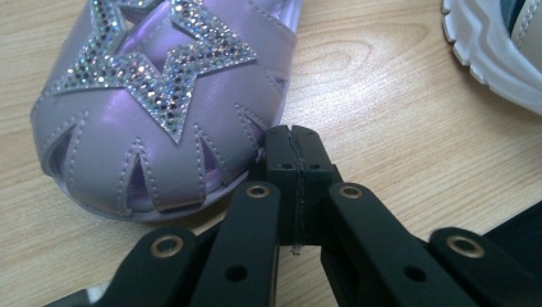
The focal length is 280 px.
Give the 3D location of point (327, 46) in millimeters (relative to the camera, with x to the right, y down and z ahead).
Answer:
(28, -52, 135)

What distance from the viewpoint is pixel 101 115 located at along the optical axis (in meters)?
0.075

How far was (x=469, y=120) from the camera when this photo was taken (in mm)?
134

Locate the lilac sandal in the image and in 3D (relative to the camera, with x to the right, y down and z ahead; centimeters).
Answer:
(159, 96), at (-3.1, -1.6, 7.8)

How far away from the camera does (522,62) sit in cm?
11.6

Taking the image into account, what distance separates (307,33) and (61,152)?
112 millimetres

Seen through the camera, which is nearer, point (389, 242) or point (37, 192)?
point (389, 242)

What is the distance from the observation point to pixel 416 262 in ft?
0.172

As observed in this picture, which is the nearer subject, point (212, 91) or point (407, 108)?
point (212, 91)

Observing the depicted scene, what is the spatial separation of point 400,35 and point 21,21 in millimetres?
175

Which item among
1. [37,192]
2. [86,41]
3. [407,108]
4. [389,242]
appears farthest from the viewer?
[407,108]

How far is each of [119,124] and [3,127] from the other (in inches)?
2.59

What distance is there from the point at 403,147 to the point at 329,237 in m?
0.069

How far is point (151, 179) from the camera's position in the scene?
0.078 m

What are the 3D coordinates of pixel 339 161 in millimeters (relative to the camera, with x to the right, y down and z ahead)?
(29, 4, 119)

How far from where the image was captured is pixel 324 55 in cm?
13.3

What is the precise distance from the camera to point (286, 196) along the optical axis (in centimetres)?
8.0

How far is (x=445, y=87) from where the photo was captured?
13.8 cm
